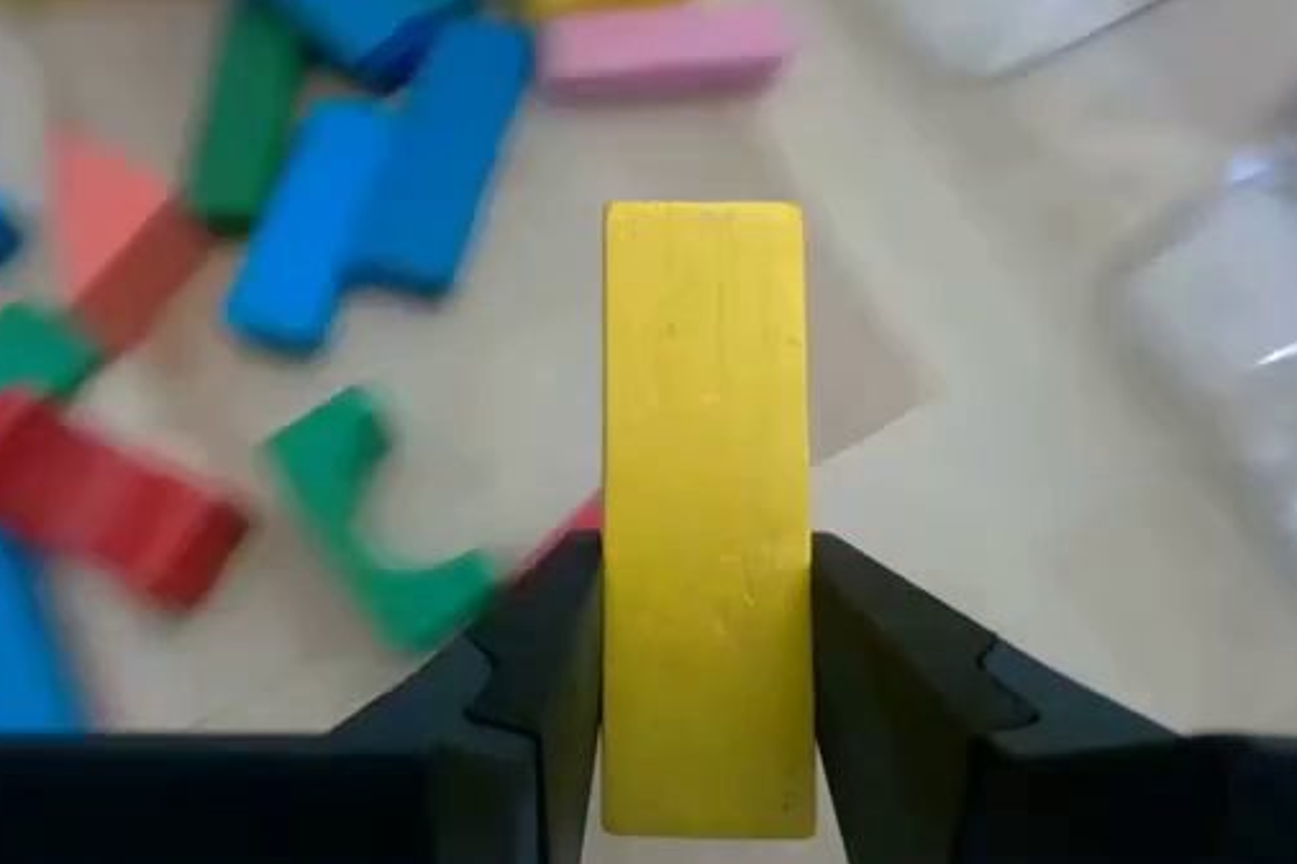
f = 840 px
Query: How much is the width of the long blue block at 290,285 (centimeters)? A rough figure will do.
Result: About 3 cm
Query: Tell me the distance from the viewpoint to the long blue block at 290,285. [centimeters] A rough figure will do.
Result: About 23 cm
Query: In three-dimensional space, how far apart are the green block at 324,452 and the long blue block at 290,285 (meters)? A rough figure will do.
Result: About 0.06 m
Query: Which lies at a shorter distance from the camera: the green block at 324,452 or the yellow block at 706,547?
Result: The yellow block
